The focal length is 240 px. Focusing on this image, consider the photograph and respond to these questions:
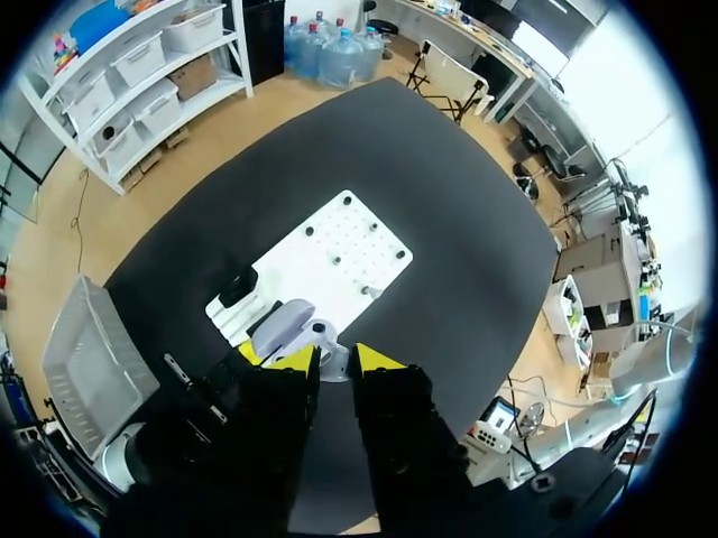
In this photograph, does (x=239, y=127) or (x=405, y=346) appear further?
(x=239, y=127)

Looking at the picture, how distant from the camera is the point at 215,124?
1222 mm

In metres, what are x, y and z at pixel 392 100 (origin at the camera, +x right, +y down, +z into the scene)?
(0.116, -0.390, 0.471)

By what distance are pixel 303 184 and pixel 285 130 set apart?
137 mm

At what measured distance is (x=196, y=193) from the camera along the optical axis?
13.83 inches

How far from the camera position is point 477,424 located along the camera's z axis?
0.441 m

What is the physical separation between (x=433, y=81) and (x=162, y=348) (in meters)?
1.752

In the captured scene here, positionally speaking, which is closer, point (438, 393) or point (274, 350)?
point (274, 350)

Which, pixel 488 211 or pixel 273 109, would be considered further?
pixel 273 109

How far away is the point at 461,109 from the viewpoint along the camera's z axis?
1.138 meters

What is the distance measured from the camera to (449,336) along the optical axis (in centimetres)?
35.7

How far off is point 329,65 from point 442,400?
1.845 m

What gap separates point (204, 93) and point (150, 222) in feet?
3.041

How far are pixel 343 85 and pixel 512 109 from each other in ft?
5.115

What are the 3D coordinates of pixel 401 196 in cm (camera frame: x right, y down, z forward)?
(10.1, -11.5, 40.3)

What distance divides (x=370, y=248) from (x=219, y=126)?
4.918 ft

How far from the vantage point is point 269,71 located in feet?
4.268

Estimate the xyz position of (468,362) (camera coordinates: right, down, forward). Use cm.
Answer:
(22.0, 18.0, 35.1)

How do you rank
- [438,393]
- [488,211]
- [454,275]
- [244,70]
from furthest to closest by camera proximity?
[244,70] > [488,211] > [454,275] > [438,393]

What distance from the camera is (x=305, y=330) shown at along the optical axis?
0.487ft

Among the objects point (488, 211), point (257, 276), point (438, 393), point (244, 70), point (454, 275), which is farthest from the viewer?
point (244, 70)

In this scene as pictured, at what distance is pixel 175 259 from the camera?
320mm

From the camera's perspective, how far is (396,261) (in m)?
0.363
